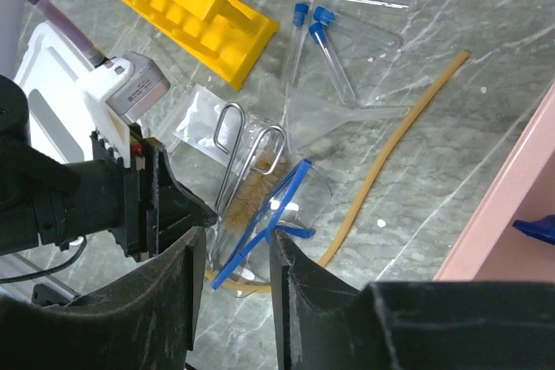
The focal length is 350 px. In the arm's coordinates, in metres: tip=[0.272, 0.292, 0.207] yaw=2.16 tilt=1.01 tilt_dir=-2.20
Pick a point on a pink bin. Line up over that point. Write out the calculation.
Pink bin: pixel (517, 257)
Where the gripper would land: (348, 223)
Error right in the image ≈ 0.124 m
Error up in the image ≈ -0.024 m
Image right, in the arm's axes = (cos(yaw), sin(yaw)) = (cos(2.16), sin(2.16)) = (-0.556, 0.831)
Image up, in the arm's axes = (-sin(yaw), cos(yaw)) = (-0.831, -0.556)
Move = error right * image right + error up * image up = 0.124 * (-0.556, 0.831) + (-0.024) * (-0.831, -0.556) = (-0.049, 0.116) m
New position = tip + move = (0.272, 0.292) + (-0.049, 0.116) = (0.223, 0.408) m
Length of the move = sqrt((-0.049)^2 + 0.116^2) = 0.126 m
Lined up to begin with (within 0.02 m)? 0.126 >= 0.02, so no
